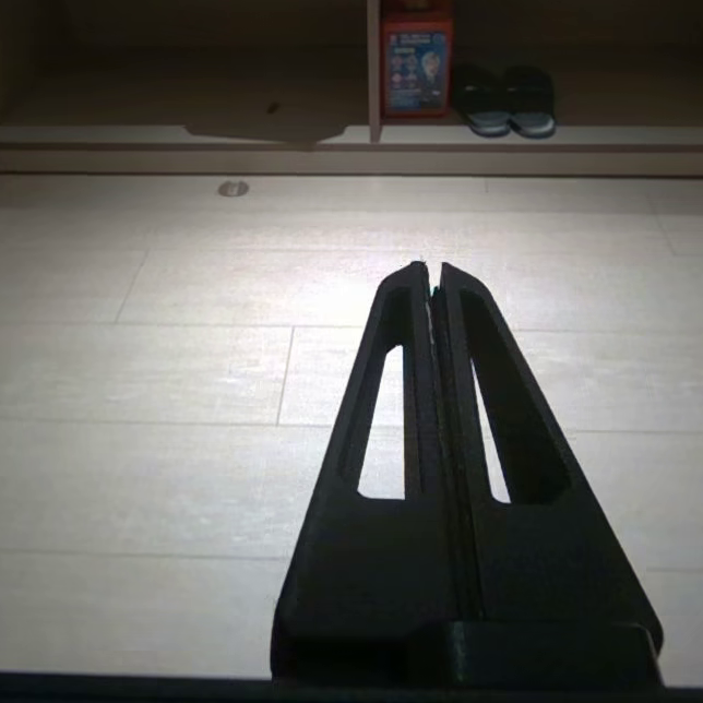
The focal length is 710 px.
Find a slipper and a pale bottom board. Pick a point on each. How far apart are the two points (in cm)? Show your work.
Slipper: at (476, 95), depth ≈ 145.0 cm
Pale bottom board: at (14, 161), depth ≈ 143.8 cm
Difference across the image ≈ 95.1 cm
Depth difference = 145.0 - 143.8 = 1.2 cm
Total distance = √(difference across the image² + depth difference²) = √(95.1² + 1.2²) = 95.1 cm
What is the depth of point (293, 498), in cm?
87.1
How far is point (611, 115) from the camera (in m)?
1.46
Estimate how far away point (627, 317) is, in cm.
111.1
